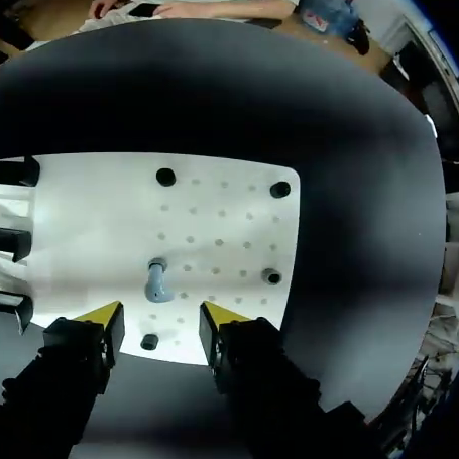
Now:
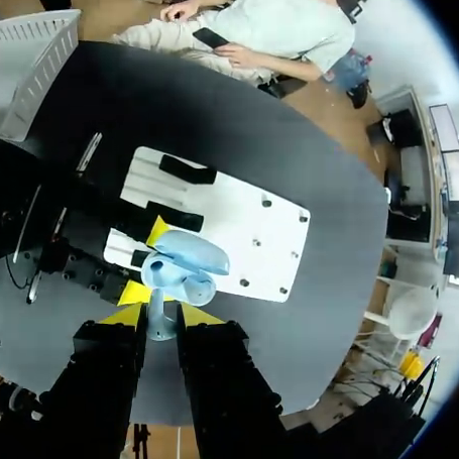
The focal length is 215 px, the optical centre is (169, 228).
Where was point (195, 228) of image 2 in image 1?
[14, 256]
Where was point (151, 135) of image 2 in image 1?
[6, 142]
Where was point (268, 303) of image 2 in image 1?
hidden
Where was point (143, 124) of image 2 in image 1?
[2, 134]
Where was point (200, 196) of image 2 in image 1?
[46, 200]
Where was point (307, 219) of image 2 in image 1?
[290, 186]
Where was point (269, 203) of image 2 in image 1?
[165, 173]
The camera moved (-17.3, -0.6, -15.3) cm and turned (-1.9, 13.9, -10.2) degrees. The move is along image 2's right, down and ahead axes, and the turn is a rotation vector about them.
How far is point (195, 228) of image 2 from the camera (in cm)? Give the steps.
Same point in image 1: (14, 256)
Lens distortion: too large to triangulate
Estimated depth ≈ 24.8 cm
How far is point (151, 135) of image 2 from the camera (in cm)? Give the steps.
Same point in image 1: (6, 142)
Lens distortion: too large to triangulate
Estimated depth ≈ 27.6 cm
